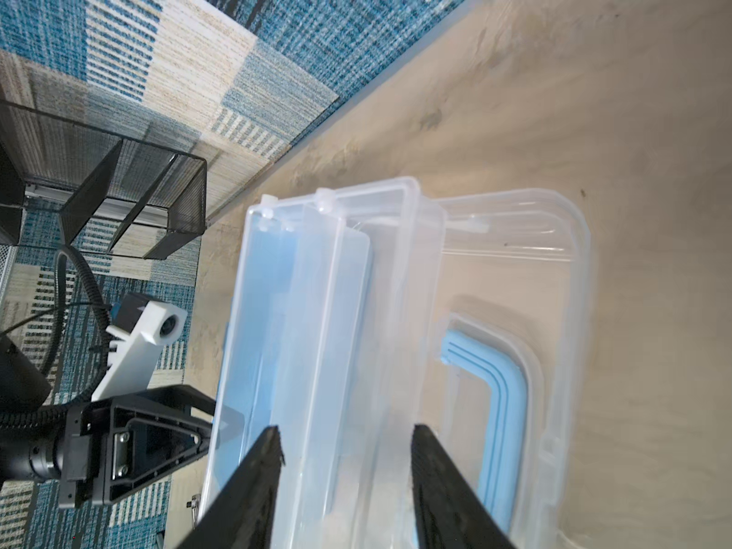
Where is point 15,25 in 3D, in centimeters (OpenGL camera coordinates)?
(-37.7, 25.1, -30.4)

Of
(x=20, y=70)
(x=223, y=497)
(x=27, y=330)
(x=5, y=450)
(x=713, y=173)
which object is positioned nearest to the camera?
(x=223, y=497)

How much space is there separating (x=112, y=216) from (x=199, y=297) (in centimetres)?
29.3

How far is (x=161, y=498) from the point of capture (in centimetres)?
74.2

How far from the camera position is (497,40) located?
0.224 m

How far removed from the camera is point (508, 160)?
0.206 m

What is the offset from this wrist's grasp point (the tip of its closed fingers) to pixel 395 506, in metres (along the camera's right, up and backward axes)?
(0.017, -0.026, -0.015)

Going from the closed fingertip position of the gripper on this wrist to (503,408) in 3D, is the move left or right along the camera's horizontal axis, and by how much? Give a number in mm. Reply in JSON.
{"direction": "right", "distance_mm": 86}

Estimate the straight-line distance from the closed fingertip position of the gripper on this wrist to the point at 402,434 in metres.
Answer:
0.023

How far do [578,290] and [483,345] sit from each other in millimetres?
59

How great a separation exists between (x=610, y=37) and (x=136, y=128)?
59.0cm

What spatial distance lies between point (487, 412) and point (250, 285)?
0.517ft

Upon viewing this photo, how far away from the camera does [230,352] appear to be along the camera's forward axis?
17.0cm

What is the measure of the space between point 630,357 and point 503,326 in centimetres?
5.8

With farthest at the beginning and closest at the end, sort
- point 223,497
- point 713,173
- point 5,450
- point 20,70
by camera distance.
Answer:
point 20,70, point 5,450, point 713,173, point 223,497

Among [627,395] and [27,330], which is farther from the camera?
[27,330]

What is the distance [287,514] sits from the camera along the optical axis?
0.407 feet

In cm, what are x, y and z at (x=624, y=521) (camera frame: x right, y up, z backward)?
(11.3, -10.2, -14.5)

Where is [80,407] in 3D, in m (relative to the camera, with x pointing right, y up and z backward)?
(-0.208, -0.091, -0.212)

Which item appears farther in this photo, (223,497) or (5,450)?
(5,450)

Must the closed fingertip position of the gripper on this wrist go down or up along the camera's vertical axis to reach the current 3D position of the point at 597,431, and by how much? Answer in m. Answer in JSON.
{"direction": "down", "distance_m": 0.021}

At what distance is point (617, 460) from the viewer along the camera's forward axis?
0.150 m

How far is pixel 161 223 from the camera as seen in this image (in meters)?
0.788

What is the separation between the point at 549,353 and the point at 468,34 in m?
0.225

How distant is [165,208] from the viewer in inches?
28.01

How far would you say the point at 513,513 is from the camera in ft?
0.584

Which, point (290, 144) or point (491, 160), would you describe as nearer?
point (491, 160)
